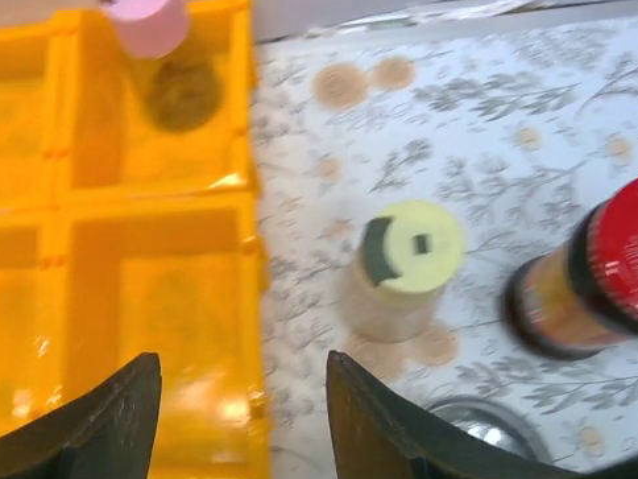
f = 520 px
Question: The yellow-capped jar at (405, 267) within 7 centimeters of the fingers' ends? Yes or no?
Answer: No.

